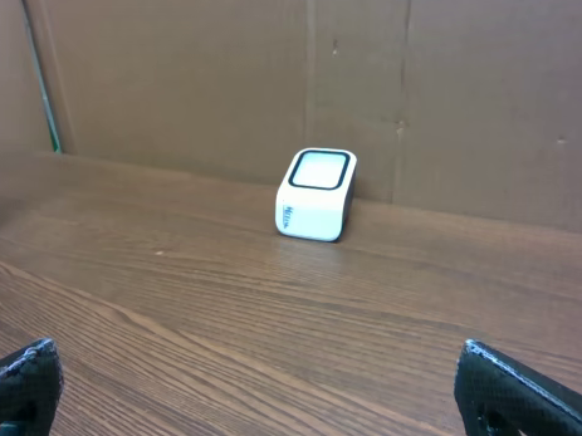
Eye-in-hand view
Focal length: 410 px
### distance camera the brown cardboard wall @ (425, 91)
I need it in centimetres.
56.9 centimetres

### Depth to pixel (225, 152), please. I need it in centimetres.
75.9 centimetres

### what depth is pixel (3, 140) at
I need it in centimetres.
95.0 centimetres

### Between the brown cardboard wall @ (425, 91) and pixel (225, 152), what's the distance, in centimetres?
36.3 centimetres

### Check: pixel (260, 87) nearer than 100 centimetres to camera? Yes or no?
yes

